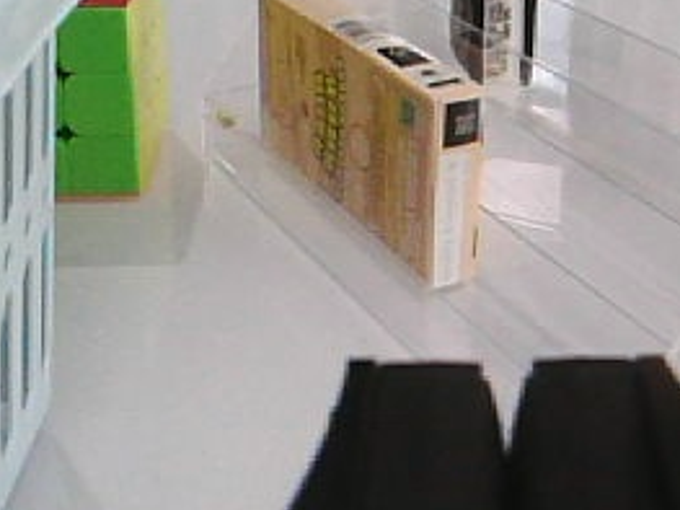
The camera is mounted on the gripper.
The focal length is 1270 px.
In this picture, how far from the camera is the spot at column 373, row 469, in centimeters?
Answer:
9.8
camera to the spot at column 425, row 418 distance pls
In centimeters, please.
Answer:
10.4
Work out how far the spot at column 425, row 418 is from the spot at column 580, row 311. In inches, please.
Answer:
16.0
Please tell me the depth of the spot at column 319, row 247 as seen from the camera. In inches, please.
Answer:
21.5
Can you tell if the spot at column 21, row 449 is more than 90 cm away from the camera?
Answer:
no
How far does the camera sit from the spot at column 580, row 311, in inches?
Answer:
19.7
